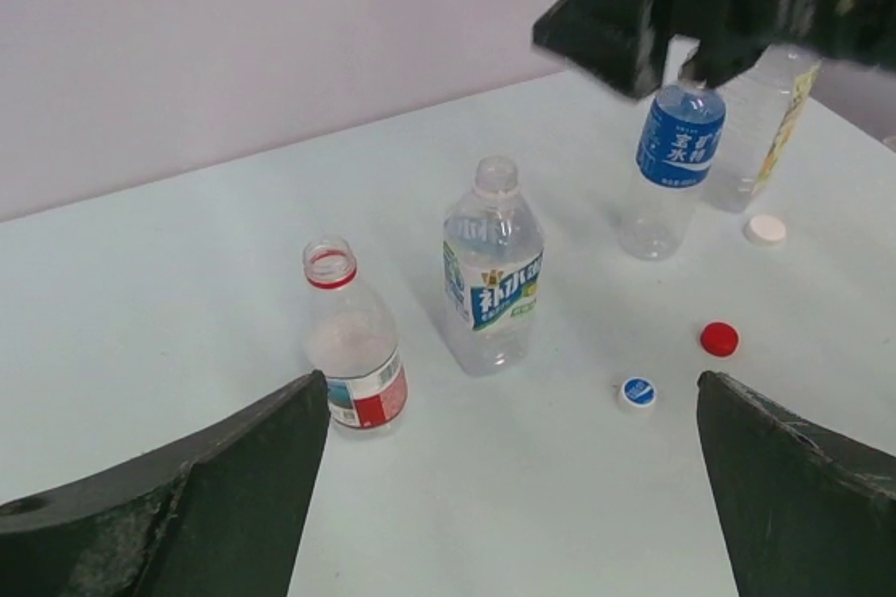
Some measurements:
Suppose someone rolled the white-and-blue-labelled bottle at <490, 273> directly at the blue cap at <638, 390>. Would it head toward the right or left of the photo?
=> right
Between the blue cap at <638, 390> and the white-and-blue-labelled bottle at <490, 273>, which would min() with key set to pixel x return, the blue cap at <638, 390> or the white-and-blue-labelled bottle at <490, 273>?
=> the white-and-blue-labelled bottle
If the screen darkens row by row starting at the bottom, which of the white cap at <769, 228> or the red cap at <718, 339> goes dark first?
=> the red cap
